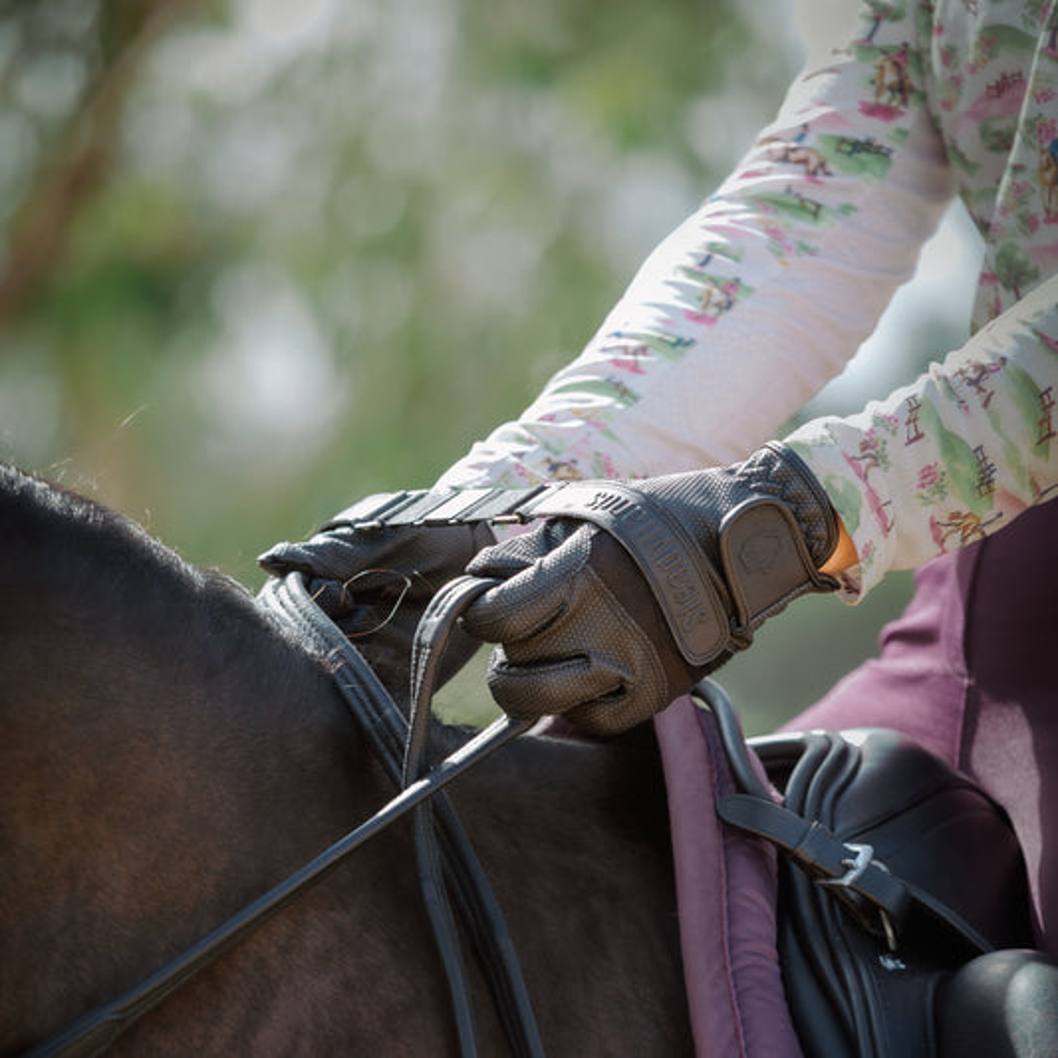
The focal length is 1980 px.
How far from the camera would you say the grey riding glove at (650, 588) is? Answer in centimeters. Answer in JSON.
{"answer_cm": 75.3}

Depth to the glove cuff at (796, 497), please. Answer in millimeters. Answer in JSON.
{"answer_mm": 796}

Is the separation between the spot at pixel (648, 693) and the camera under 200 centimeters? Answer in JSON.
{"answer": true}

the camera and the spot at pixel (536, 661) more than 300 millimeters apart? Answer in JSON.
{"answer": true}

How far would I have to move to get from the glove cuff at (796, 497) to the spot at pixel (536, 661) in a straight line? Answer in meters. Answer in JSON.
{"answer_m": 0.130}

